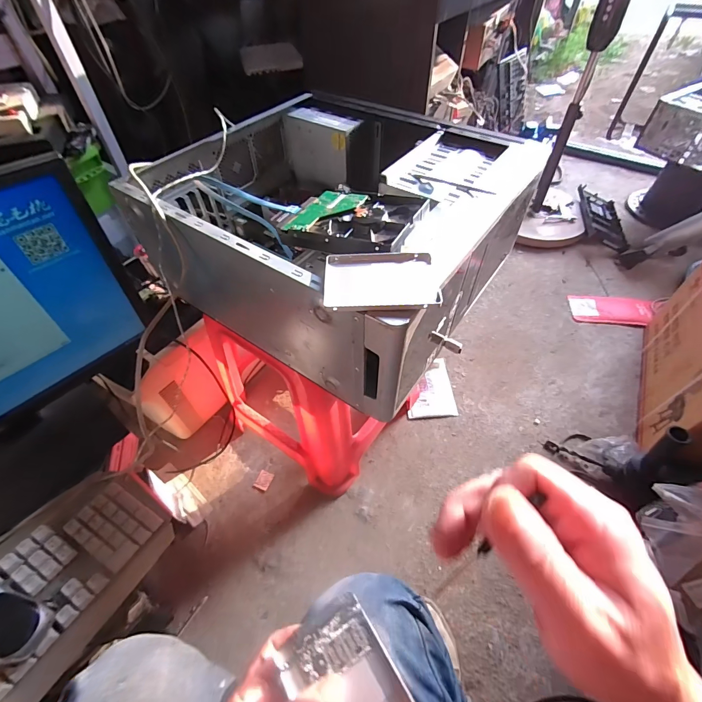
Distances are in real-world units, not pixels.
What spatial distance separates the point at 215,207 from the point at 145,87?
967mm

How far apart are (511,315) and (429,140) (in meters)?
0.78

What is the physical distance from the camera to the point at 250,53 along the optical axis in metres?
1.54

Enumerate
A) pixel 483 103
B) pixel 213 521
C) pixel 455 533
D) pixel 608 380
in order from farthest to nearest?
pixel 483 103 > pixel 608 380 > pixel 213 521 > pixel 455 533

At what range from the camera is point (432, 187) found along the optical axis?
0.46 meters

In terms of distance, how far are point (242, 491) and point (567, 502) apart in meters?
0.80

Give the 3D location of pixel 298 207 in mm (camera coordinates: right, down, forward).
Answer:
(-64, -174, 433)

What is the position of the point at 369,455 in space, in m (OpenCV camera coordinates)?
(0.046, 0.258, 0.880)

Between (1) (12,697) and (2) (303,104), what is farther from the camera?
(2) (303,104)

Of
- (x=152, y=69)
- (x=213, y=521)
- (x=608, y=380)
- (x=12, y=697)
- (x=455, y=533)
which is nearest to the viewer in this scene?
(x=455, y=533)

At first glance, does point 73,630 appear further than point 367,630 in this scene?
Yes

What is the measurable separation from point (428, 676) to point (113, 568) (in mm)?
396

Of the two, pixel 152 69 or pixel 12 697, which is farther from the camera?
pixel 152 69

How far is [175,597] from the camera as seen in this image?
71.0cm

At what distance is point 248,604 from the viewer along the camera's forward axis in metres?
0.70

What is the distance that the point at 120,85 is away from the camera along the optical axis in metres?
1.03

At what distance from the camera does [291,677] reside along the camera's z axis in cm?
25.3

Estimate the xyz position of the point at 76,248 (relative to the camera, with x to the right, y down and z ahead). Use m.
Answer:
(-0.371, -0.139, 0.482)

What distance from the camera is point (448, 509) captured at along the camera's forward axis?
203 millimetres

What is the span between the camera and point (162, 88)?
1215 millimetres

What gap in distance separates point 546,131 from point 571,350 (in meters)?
1.02

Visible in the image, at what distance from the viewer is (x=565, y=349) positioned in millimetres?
1080

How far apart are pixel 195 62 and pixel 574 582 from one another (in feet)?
6.56
